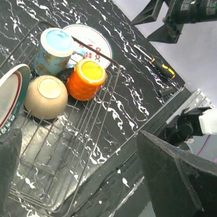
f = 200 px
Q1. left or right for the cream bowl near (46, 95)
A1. left

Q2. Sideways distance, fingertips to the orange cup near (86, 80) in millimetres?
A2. right: 16

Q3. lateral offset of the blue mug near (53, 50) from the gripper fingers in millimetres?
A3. left: 60

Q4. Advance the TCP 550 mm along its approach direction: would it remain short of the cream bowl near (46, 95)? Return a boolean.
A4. false

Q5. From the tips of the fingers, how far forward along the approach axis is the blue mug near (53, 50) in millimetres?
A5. 307

